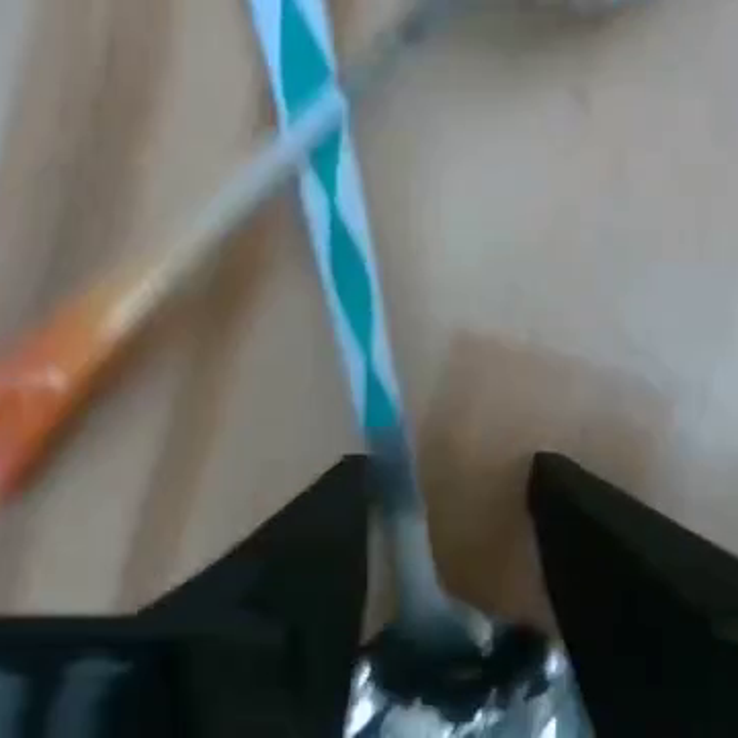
Suppose the light-blue striped spoon located at (x=339, y=269) stays put and the orange-handled spoon located at (x=56, y=374) is blown away from it. Would the orange-handled spoon located at (x=56, y=374) drift to the right in the photo?
A) yes B) no
B
Which side of the light-blue striped spoon located at (x=339, y=269) is the inner side, facing the orange-handled spoon located at (x=56, y=374), in the image, left or right?
A) right B) left
B
